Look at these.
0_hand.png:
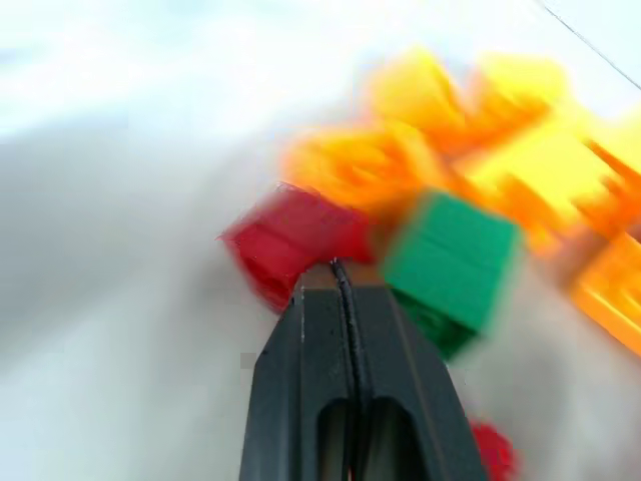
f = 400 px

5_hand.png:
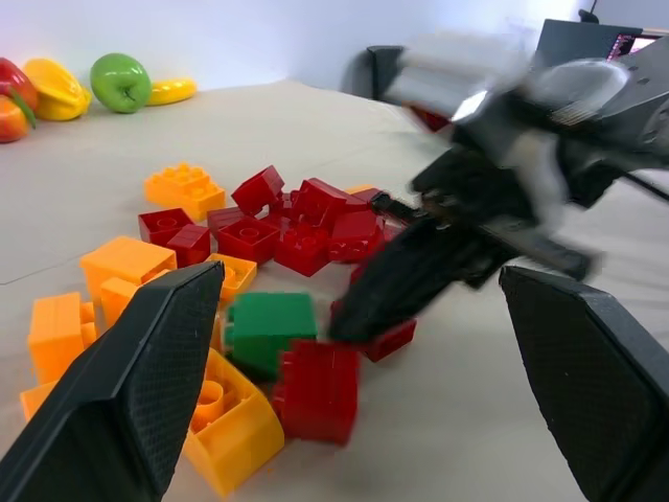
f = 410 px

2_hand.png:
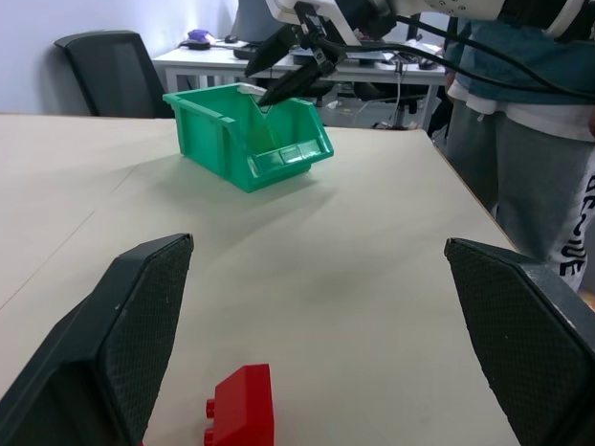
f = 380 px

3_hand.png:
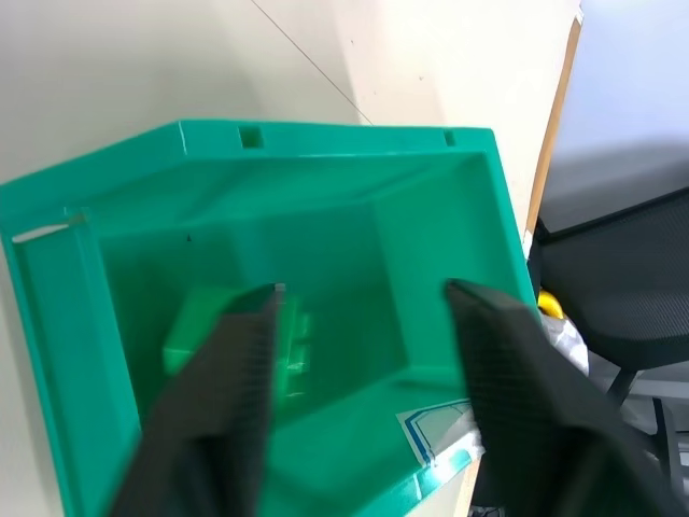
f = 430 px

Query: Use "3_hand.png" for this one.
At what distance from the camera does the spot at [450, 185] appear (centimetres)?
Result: 22.1
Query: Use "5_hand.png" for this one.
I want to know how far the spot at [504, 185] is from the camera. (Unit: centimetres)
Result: 16.7
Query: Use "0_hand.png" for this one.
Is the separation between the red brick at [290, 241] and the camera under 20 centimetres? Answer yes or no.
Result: Yes.
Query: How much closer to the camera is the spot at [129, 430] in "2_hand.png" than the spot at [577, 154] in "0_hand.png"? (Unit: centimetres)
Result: 6.6
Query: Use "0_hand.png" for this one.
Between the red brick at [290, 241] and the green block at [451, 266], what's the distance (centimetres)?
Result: 4.2
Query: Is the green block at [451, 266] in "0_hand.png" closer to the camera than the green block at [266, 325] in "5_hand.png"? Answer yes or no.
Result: Yes.
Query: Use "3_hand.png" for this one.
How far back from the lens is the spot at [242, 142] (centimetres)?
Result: 11.3
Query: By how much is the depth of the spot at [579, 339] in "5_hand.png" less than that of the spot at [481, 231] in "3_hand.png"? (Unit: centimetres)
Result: 14.3
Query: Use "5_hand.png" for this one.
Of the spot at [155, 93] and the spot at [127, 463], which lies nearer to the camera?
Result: spot at [127, 463]
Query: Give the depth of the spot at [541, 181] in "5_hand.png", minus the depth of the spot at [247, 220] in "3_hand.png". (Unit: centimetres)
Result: -4.7
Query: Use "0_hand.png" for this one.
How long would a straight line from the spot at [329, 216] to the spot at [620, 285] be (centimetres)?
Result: 10.1
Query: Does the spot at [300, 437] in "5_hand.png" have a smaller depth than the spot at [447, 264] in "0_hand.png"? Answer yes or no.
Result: No.
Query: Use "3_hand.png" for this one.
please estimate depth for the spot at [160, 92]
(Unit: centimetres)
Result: 19.3
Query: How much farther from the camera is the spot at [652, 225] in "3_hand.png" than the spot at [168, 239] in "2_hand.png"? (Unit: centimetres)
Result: 73.0
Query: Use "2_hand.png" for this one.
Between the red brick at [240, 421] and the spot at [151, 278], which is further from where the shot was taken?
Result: red brick at [240, 421]
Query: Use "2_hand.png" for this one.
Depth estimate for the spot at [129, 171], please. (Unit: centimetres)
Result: 50.4
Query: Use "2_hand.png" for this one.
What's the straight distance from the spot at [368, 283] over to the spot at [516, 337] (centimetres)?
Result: 25.3
